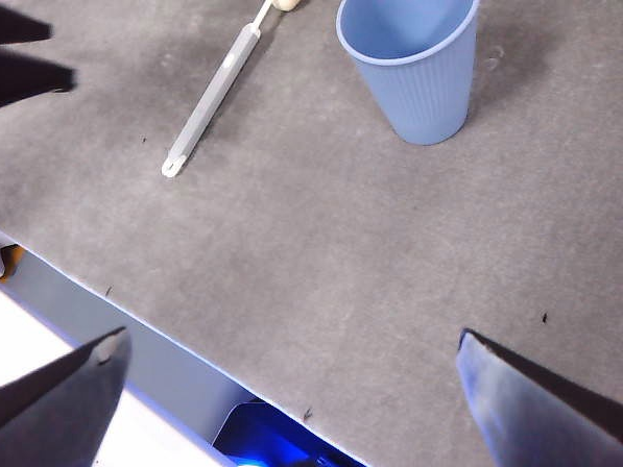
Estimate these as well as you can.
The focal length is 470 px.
Q1. If the arm must grab whichever item is horizontally nearer the right edge of the image, which does it take, the blue cup at column 417, row 83 or the grey-blue handle at column 243, row 46?
A1. The blue cup.

Q2. If I tell you to grab whichever is farther left in the image, which do you take, the grey-blue handle at column 243, row 46 or the blue cup at column 417, row 83?
A2. The grey-blue handle.

Q3. A time-of-flight sensor at the camera times light round trips. Which gives the longer round trip: the blue cup at column 417, row 83 or the grey-blue handle at column 243, row 46?
A3. The grey-blue handle.

Q4. If the two objects were actually the same size, which would look bigger in the image, the grey-blue handle at column 243, row 46 or the blue cup at column 417, row 83?
A4. The blue cup.

